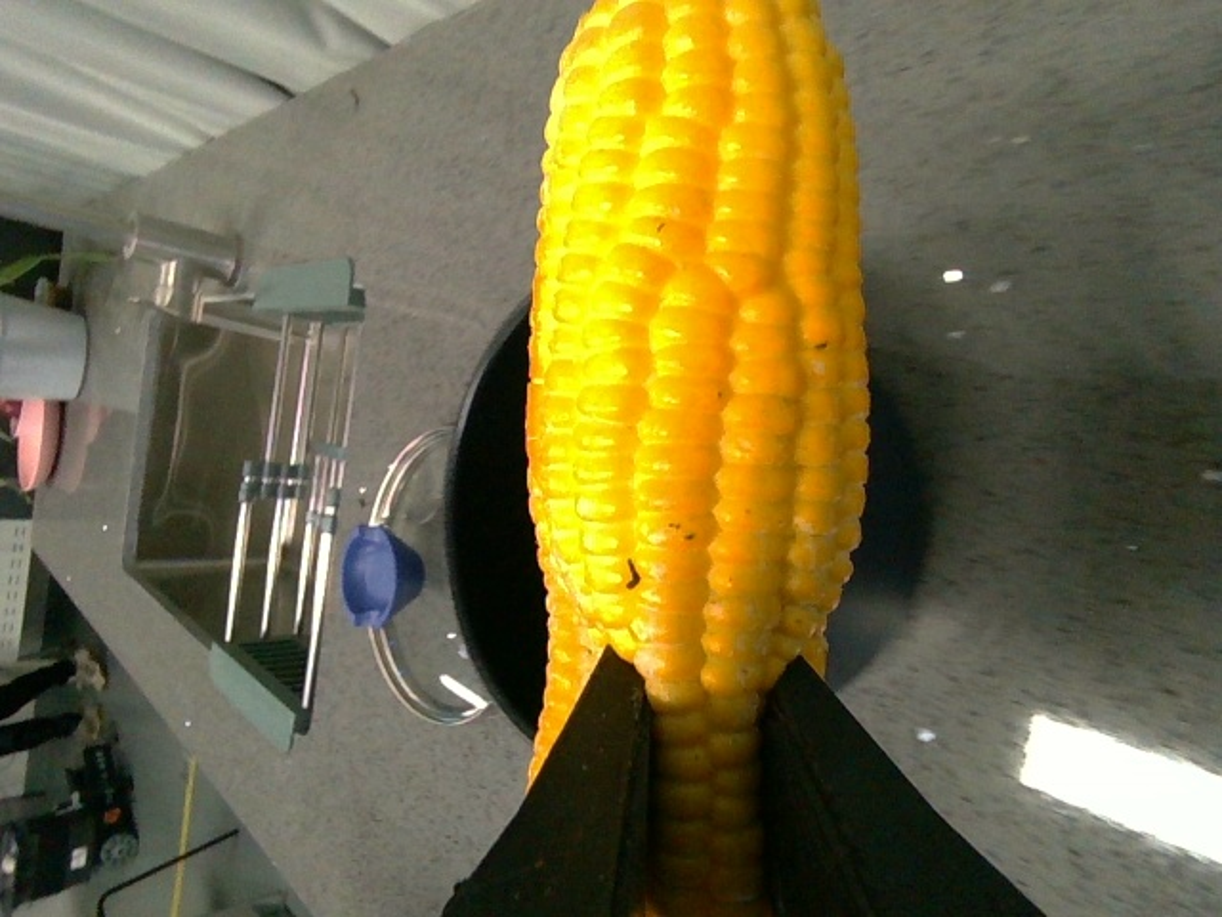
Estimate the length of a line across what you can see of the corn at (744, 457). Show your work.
Real span ≈ 4.1 cm
Opposite edges: (529, 457), (863, 457)
Span in the image = 863 - 529 = 334 px
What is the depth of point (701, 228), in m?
0.09
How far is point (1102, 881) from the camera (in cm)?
21.2
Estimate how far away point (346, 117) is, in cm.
58.1
